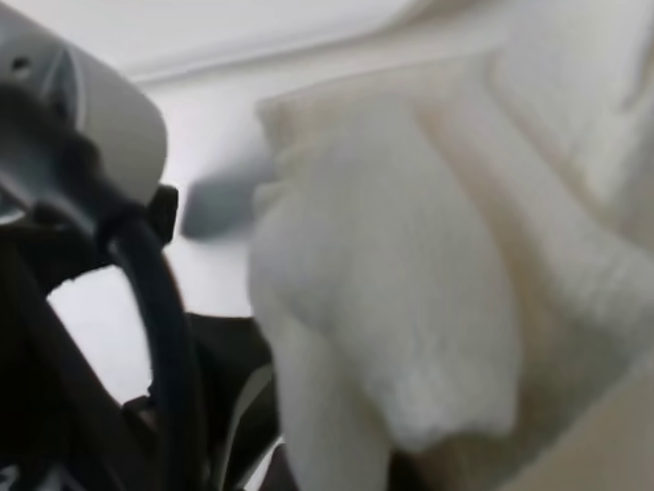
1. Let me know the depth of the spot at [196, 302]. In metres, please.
0.268m.
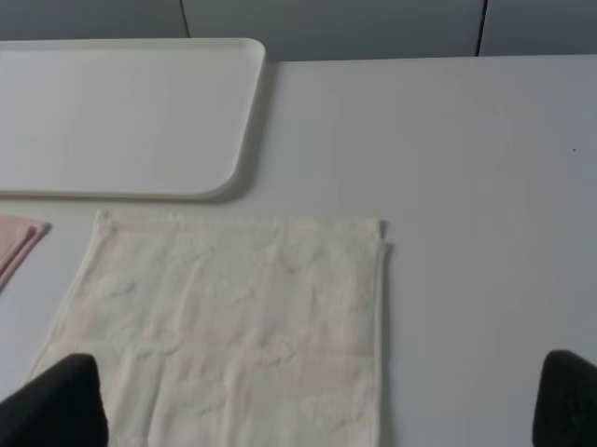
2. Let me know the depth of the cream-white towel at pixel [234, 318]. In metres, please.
0.422m.
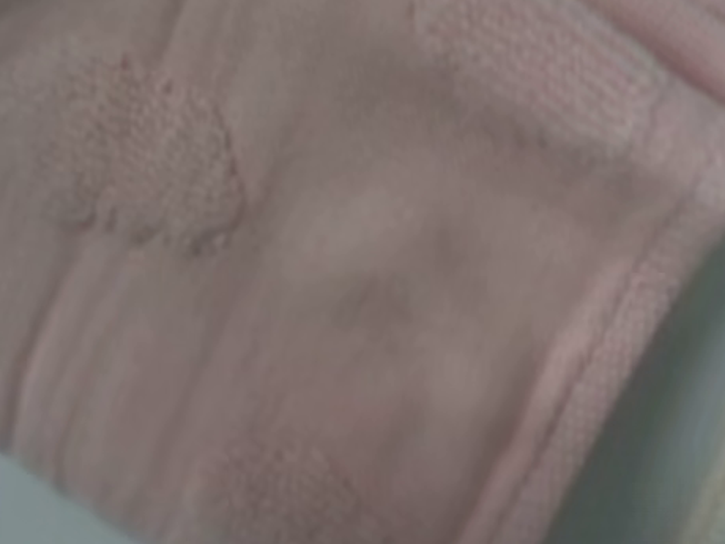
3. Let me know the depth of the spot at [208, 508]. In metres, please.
0.159m.
